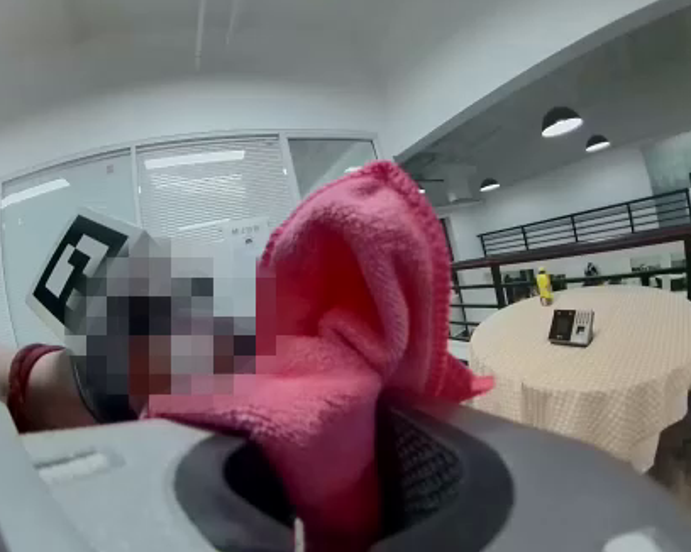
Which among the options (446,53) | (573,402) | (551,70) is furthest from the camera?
(446,53)

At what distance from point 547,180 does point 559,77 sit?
374.6 centimetres

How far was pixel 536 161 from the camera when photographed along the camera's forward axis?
591.0 centimetres

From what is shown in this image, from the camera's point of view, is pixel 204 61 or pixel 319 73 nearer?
pixel 204 61

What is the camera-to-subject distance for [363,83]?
97.20 inches

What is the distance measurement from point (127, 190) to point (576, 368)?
2.742 metres

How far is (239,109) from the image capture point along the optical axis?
1.907m

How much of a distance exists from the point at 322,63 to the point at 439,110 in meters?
1.415

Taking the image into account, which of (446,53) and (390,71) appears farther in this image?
(390,71)

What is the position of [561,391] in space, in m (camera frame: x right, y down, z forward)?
(0.653, 0.368, 0.608)

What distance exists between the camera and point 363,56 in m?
2.497

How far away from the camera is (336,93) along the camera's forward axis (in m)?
2.321

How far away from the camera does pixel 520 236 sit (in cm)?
754.4

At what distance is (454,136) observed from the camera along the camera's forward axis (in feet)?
18.780

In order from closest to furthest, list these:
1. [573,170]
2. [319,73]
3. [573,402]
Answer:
1. [573,402]
2. [319,73]
3. [573,170]

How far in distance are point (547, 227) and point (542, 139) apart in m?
2.773

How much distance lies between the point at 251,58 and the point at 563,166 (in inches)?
324.07

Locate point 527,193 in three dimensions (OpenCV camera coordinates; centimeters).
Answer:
(582.5, -254.9, 683.7)

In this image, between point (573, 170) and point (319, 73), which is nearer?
point (319, 73)

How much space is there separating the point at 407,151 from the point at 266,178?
152.9 centimetres

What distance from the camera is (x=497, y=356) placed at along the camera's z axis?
947 mm

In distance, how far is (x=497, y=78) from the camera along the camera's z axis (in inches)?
56.84

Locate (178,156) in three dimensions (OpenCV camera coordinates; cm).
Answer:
(-133.0, -92.3, 169.0)
